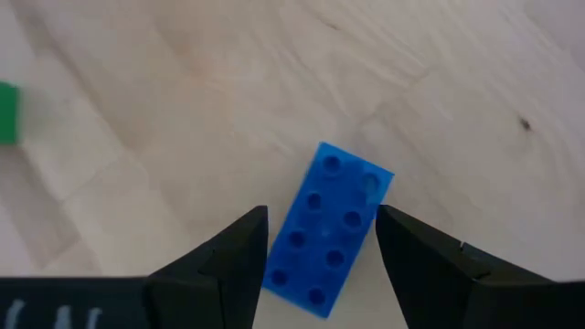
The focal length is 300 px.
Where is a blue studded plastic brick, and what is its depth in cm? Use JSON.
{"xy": [340, 196], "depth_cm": 11.4}
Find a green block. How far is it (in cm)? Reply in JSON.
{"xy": [9, 90], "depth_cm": 16.0}
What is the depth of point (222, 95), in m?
0.150
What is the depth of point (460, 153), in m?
0.132
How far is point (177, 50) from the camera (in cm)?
15.6
